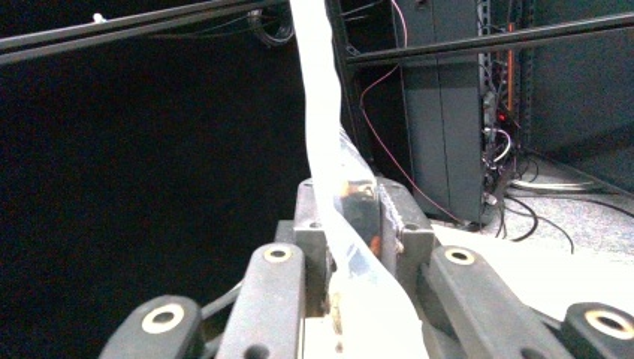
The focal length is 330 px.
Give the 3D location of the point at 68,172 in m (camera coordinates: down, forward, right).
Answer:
(-0.013, 0.657, -0.506)

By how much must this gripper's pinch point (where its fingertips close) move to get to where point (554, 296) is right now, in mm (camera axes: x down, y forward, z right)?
(97, 171, 200)

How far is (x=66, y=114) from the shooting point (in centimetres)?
64.3

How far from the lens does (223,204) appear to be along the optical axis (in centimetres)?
95.8

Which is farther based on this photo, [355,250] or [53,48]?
[53,48]

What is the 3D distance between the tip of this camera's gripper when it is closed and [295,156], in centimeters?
107.1

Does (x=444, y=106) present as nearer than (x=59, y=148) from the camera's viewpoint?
No

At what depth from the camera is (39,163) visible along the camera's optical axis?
0.621 m

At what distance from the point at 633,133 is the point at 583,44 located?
1.178 ft

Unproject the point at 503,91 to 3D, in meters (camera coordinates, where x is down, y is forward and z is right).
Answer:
(-0.399, 1.475, 0.852)

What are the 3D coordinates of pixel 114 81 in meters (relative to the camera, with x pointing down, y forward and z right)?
(-0.212, 0.699, -0.438)

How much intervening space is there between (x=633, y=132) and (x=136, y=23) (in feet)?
5.091

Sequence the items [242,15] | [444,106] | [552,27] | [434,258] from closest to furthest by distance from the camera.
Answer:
1. [434,258]
2. [552,27]
3. [242,15]
4. [444,106]

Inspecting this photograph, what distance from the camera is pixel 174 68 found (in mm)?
794

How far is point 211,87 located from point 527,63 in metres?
1.302

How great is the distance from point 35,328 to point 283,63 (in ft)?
3.028

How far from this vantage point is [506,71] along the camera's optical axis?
1.449 meters

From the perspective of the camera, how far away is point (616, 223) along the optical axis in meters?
1.192

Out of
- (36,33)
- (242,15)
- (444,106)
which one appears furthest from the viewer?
(444,106)

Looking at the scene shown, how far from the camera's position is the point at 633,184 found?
1.188m

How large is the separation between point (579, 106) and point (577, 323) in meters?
1.568

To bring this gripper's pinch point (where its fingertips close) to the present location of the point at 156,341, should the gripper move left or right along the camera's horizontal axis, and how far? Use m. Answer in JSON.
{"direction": "left", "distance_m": 0.035}

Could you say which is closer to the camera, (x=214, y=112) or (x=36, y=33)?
(x=36, y=33)

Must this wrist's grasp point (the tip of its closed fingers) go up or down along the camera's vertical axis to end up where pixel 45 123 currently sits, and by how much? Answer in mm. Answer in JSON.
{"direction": "up", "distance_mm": 114}

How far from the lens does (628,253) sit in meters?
1.072

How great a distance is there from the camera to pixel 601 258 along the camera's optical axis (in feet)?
3.553

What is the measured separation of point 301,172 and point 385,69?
0.474 metres
